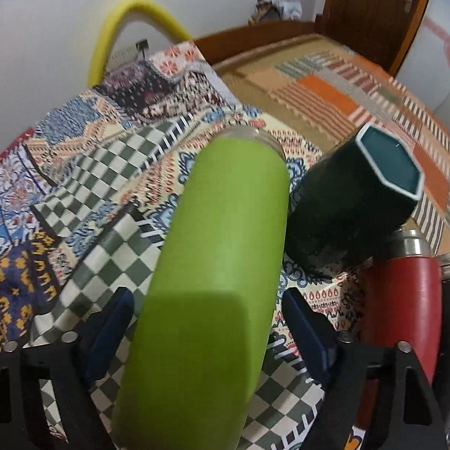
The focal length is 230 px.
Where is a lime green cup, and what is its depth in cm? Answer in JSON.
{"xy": [214, 269], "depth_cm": 8.6}
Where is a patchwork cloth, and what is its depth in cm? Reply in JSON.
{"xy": [107, 228], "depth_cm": 14.1}
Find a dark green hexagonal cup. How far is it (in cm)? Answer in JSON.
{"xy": [360, 207], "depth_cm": 8.5}
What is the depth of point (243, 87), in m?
0.48
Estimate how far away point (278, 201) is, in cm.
10.7
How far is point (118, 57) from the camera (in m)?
0.76
